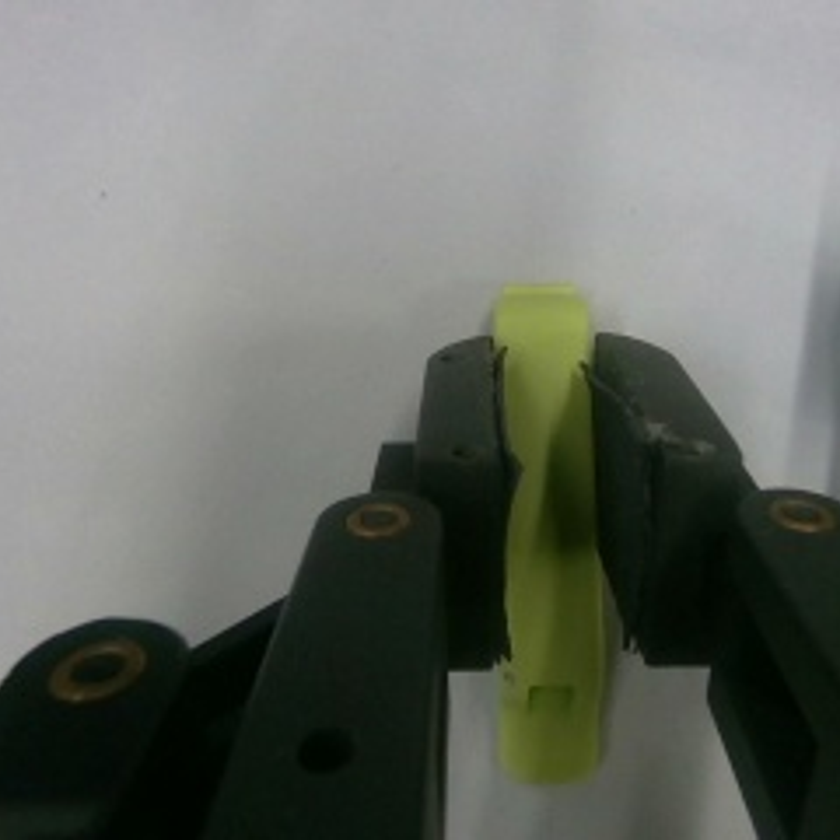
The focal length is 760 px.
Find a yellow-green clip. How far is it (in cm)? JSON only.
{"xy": [551, 526], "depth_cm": 8.6}
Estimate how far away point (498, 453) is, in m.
0.07
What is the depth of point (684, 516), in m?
0.07
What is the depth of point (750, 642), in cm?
7.2
